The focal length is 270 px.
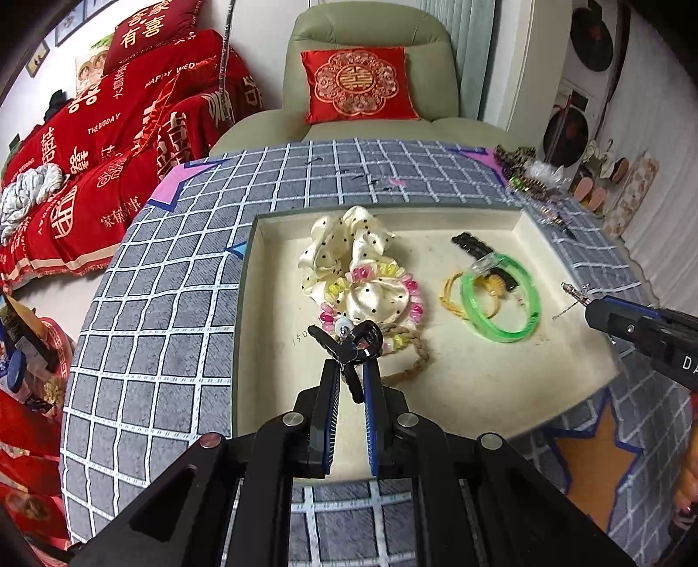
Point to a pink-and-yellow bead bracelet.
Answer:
(393,279)

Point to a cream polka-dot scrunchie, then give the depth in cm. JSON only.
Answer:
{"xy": [349, 249], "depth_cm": 19.3}

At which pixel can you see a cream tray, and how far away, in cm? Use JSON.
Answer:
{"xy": [489, 384], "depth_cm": 16.8}

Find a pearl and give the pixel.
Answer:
(343, 326)

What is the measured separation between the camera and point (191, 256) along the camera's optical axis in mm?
241

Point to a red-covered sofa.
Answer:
(109,144)

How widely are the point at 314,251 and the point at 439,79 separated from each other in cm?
119.9

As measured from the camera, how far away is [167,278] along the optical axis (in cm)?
22.4

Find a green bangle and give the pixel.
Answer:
[502,332]

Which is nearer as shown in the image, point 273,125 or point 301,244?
point 301,244

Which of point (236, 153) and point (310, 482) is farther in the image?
point (236, 153)

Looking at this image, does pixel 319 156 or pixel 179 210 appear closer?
pixel 179 210

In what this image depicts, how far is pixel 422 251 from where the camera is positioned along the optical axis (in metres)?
0.243

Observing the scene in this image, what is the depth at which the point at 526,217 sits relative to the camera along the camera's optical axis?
0.249m

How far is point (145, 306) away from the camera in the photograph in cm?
20.2

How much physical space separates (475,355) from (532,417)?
68mm

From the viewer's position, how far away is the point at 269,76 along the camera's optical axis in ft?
3.606

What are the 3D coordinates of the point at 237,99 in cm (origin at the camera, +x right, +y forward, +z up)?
(-53.7, 92.0, 93.1)

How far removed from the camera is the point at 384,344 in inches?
7.03

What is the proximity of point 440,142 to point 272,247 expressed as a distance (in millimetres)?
402

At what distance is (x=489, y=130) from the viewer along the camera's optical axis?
709 millimetres

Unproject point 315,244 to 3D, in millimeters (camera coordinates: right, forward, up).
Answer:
(-25, 178, 36)

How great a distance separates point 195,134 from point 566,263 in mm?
959
